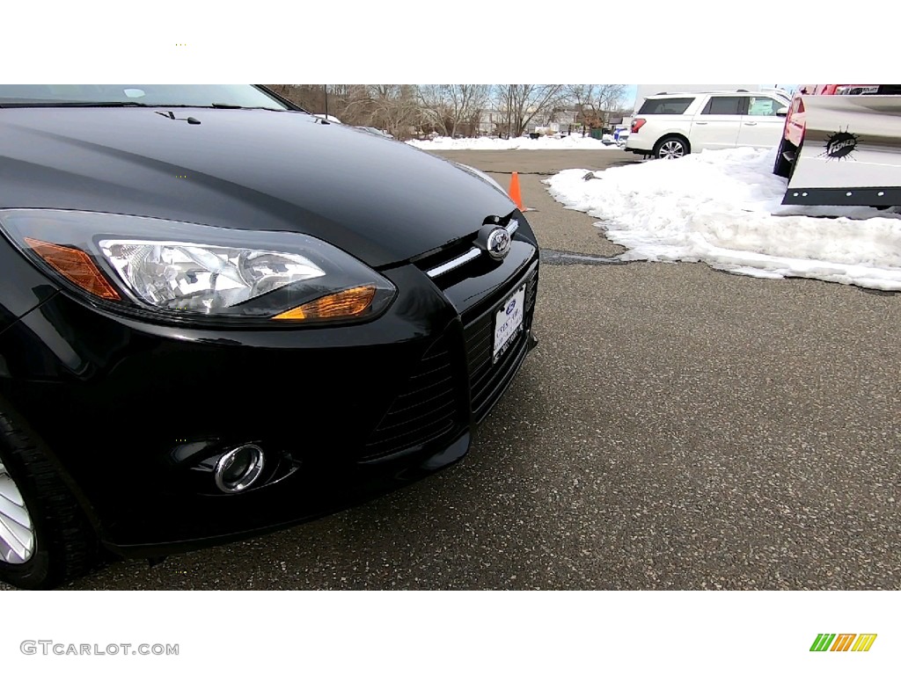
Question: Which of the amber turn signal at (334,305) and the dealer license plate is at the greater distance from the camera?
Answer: dealer license plate

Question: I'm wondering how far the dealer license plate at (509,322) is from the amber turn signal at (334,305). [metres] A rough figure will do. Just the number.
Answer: 0.5

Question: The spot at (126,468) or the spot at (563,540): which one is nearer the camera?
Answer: spot at (126,468)

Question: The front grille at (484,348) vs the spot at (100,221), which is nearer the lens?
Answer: spot at (100,221)

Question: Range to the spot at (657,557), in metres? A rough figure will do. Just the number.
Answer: 1.4

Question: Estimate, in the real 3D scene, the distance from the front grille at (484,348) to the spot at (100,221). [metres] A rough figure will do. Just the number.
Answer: 0.8

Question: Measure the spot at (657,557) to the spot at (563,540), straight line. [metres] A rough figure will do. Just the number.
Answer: 0.2

